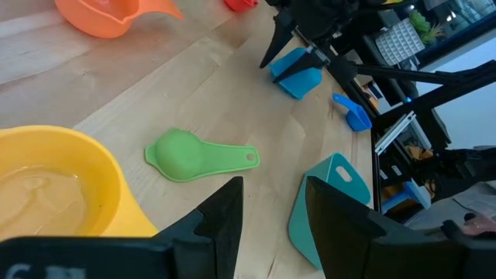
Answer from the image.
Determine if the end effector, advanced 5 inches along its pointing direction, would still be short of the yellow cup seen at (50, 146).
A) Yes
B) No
B
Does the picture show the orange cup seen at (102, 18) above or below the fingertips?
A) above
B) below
A
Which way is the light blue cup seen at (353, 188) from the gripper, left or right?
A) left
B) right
B
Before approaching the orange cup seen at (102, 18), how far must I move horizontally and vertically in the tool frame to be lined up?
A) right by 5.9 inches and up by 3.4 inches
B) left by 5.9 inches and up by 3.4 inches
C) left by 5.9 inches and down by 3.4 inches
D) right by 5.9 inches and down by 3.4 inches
B
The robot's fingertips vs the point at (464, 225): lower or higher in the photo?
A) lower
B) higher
B
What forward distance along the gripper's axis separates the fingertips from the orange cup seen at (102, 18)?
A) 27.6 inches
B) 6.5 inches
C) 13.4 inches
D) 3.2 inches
B
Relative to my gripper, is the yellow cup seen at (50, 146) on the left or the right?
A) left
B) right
A
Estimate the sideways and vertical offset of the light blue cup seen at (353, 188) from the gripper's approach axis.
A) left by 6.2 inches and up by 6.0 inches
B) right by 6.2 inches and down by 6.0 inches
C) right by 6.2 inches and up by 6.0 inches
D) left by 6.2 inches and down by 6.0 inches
B
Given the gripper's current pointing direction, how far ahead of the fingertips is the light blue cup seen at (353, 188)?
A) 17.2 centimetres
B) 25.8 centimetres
B
